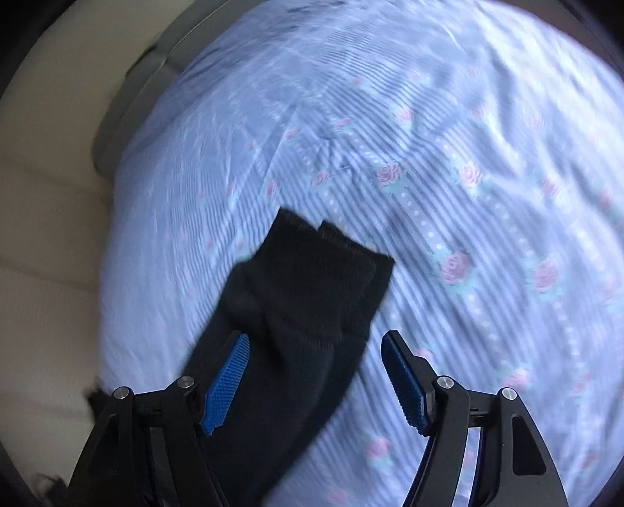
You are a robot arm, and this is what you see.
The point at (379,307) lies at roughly 6.3 in from the camera.
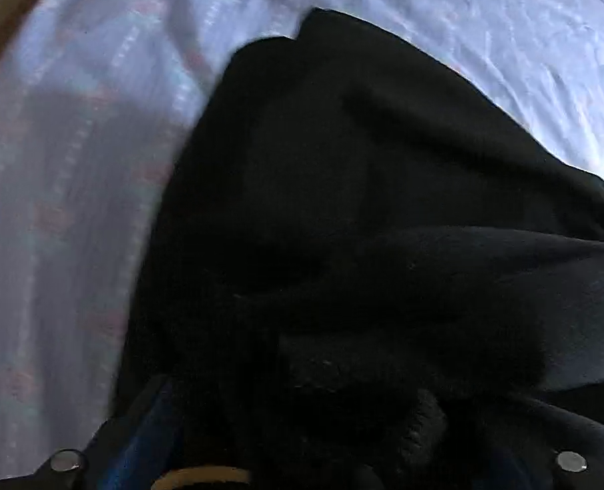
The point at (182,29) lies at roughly 10.3 in from the camera.
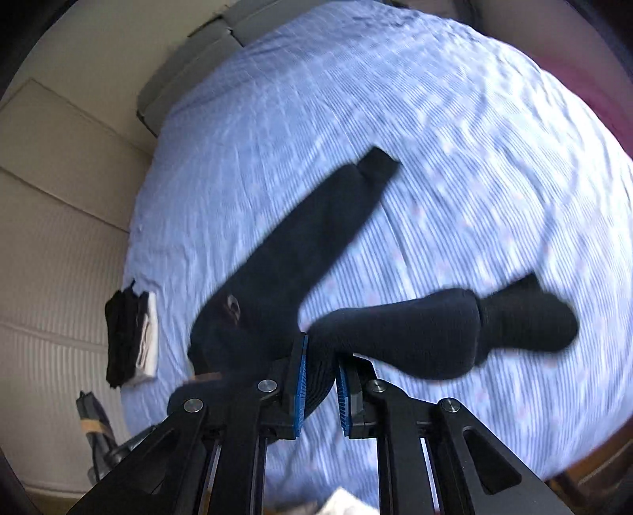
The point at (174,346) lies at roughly 19.7 in from the camera.
